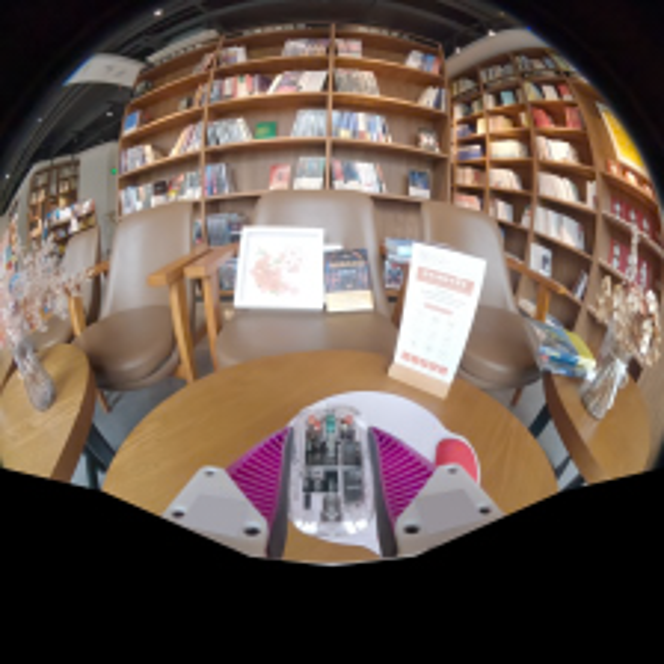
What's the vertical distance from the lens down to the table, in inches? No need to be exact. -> 11 inches
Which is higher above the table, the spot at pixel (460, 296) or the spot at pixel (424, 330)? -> The spot at pixel (460, 296)
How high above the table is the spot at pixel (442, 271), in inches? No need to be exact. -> 7 inches
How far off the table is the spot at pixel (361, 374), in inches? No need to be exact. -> 0 inches
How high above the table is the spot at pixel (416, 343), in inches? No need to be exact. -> 3 inches
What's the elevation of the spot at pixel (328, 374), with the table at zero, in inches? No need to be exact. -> 0 inches
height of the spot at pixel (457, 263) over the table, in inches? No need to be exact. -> 8 inches
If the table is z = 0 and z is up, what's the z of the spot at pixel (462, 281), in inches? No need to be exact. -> 7 inches
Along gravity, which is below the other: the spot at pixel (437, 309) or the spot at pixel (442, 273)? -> The spot at pixel (437, 309)
